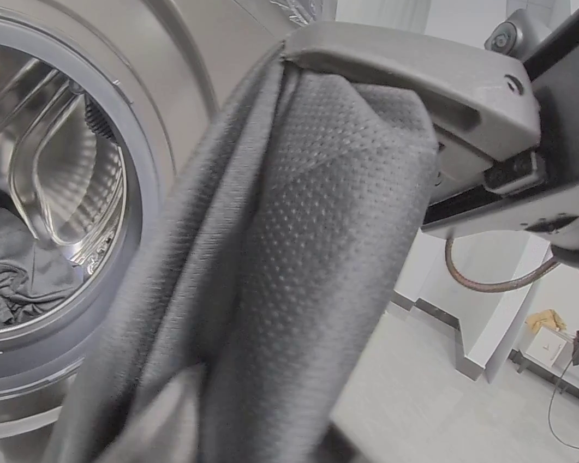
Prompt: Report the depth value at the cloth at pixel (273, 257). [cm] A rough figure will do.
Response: Approximately 6cm.

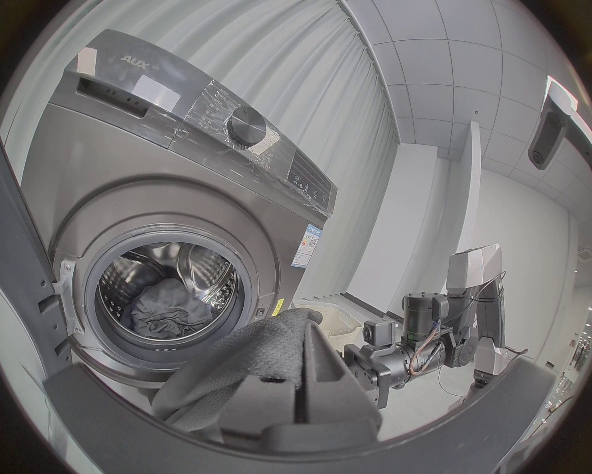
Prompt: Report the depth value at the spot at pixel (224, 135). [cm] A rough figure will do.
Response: Approximately 19cm.

